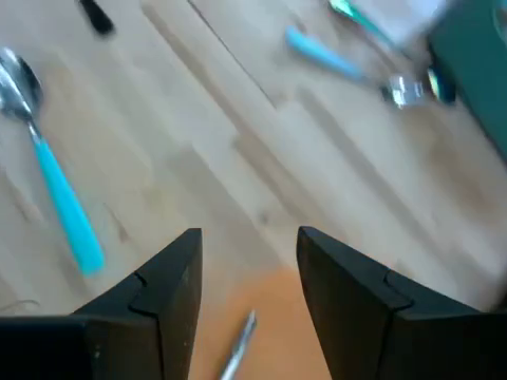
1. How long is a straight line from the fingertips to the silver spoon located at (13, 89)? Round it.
Around 0.26 m
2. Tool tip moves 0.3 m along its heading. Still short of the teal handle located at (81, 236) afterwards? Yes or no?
No
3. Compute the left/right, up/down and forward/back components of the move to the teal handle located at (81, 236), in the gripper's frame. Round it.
Left 0.12 m / down 0.07 m / forward 0.14 m
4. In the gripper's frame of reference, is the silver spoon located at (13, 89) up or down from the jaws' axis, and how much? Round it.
Up 0.03 m
